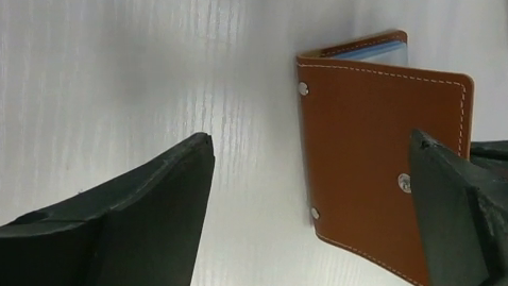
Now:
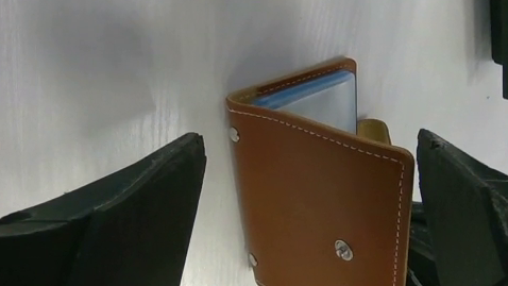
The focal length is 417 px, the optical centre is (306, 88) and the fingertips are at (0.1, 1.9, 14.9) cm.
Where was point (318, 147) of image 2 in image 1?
[383, 85]
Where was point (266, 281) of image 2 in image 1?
[327, 232]
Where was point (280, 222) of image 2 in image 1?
[342, 169]
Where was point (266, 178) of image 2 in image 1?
[331, 126]
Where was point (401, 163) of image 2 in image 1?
[462, 85]
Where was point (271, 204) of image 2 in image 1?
[335, 152]
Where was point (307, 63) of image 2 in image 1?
[365, 32]
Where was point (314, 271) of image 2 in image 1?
[374, 212]
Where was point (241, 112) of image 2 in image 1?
[312, 65]
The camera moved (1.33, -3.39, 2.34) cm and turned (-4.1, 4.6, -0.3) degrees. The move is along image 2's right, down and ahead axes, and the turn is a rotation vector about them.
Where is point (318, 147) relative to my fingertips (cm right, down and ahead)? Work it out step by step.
Same point in image 1: (383, 85)
Lens distortion: small
With the camera's turn undone = (383, 85) rotated by (4.1, -4.6, 0.3) degrees = (349, 56)
Parallax in y = 56 − 147 = -91 px
Pixels from centre = 56 − 88 = -32 px
Depth = (focal length × move down − pixels from centre × move ahead) / parallax = (417 × (-3.39) − (-32) × 2.34) / (-91) = (-1413.63 − (-74.88)) / (-91) = -1338.75 / (-91) = 14.7 cm
Right of the camera = (x − centre x) × depth / focal length = (318 − 306) × 14.7 / 417 = 0.4 cm
Down from the camera = (y − centre y) × depth / focal length = (147 − 88) × 14.7 / 417 = 2.1 cm
From the fingertips = (right, down, depth) − fingertips = (0.4, 2.1, 14.7) − (0.1, 1.9, 14.9) = (0.3, 0.2, -0.2) cm
Between the fingers? yes
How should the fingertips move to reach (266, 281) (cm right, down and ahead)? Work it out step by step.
Same point in image 1: (327, 232)
Lens distortion: small
With the camera's turn undone = (327, 232) rotated by (4.1, -4.6, 0.3) degrees = (293, 199)
Parallax in y = 199 − 281 = -82 px
Pixels from centre = 199 − 88 = 111 px
Depth = (focal length × move down − pixels from centre × move ahead) / parallax = (417 × (-3.39) − 111 × 2.34) / (-82) = (-1413.63 − 259.74) / (-82) = -1673.37 / (-82) = 20.4 cm
Right of the camera = (x − centre x) × depth / focal length = (266 − 306) × 20.4 / 417 = -2.0 cm
Down from the camera = (y − centre y) × depth / focal length = (281 − 88) × 20.4 / 417 = 9.4 cm
From the fingertips = (right, down, depth) − fingertips = (-2.0, 9.4, 20.4) − (0.1, 1.9, 14.9) = (-2.1, 7.5, 5.5) cm
Between the fingers? no
